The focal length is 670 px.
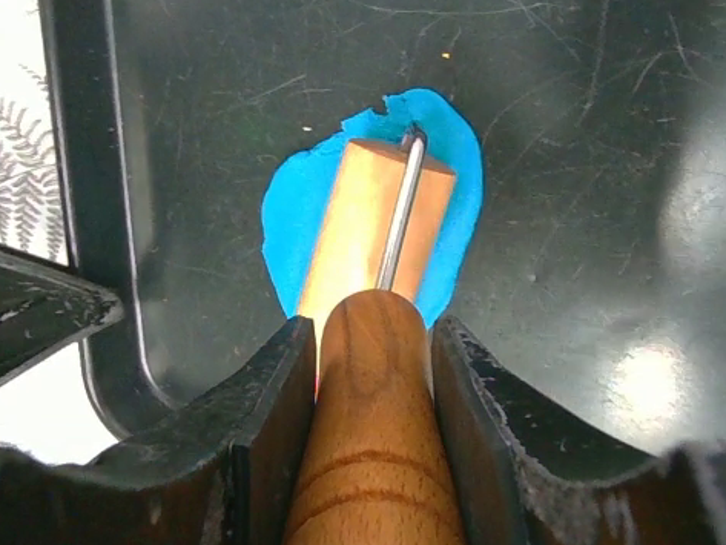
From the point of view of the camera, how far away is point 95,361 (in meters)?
0.311

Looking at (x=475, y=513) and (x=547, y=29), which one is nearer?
(x=475, y=513)

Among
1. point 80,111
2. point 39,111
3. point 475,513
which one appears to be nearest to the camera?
point 475,513

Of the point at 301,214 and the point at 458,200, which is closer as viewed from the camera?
the point at 458,200

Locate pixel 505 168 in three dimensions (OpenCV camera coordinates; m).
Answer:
(0.052, -0.038, 0.240)

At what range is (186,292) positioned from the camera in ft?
1.007

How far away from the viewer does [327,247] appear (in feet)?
0.729

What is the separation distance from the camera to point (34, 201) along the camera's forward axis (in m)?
0.329

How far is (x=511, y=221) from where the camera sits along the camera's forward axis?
0.245 meters

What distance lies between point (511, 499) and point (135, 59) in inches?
10.68

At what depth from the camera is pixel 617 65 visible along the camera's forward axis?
21.8cm

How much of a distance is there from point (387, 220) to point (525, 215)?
0.197ft

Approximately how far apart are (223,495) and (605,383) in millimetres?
206

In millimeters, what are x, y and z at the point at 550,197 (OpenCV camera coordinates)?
(68, -27, 237)

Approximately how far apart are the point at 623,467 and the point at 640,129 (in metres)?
0.181

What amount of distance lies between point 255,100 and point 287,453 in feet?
0.625

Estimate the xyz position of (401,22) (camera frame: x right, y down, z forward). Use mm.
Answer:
(14, -92, 241)

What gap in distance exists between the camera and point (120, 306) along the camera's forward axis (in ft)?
0.995

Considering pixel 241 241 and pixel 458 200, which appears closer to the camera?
pixel 458 200

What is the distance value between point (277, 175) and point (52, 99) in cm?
10.1

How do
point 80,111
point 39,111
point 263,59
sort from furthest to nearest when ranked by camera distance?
point 39,111, point 80,111, point 263,59

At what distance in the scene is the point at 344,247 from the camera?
0.716 ft

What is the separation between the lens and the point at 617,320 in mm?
239
